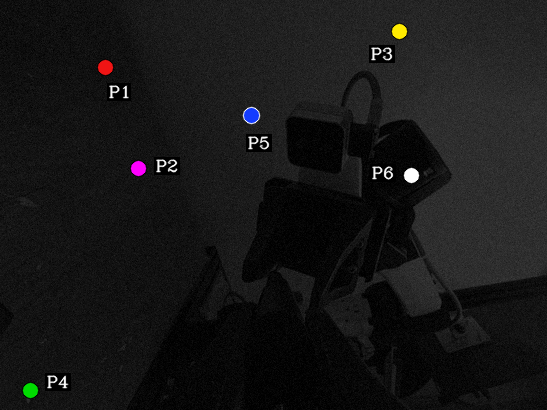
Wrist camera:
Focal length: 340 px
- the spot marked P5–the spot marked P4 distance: 24.5in
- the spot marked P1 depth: 22.5in
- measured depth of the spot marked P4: 12.6in
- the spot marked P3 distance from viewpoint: 27.6in
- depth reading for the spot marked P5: 30.4in
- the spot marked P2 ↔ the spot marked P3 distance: 23.7in
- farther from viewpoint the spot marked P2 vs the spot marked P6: the spot marked P2
